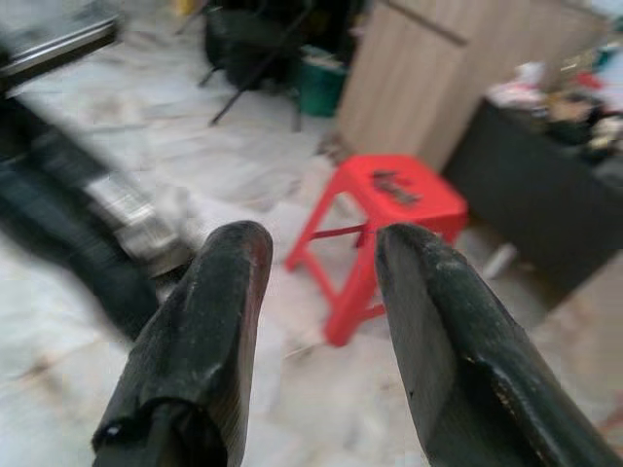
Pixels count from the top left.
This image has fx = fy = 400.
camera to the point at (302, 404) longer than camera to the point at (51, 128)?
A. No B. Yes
B.
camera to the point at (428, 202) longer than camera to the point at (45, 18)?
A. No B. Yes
B.
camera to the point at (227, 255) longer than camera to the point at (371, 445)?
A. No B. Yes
A.
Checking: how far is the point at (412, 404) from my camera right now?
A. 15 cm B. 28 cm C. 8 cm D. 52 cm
C.
